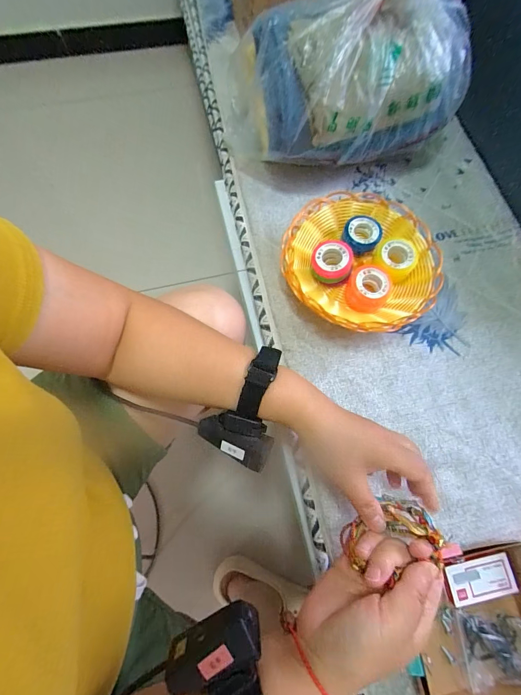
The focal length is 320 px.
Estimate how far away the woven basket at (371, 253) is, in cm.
42.8
